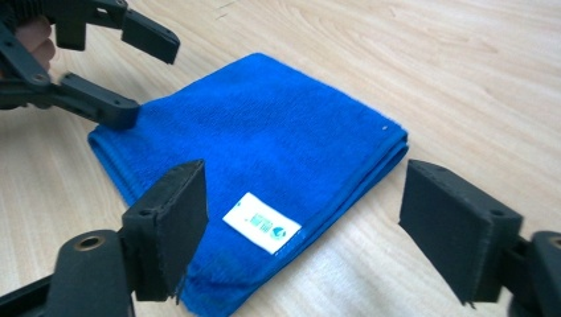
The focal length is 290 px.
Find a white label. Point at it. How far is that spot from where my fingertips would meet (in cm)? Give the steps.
Where the fingertips would meet: pixel (302, 175), depth ≈ 11.2 cm
White label: pixel (256, 221), depth ≈ 14.9 cm
Ahead = object depth − fingertip depth = 14.9 − 11.2 = 3.7 cm
Right of the fingertips ≈ -2.1 cm
Down from the fingertips ≈ 2.6 cm
Distance = √(ahead² + right² + down²) = √(3.7² + (-2.1)² + 2.6²) = 5.0 cm
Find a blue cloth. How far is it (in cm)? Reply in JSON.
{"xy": [295, 145], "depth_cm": 17.6}
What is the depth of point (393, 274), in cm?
14.0
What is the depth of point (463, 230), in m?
0.072
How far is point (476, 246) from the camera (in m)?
0.068
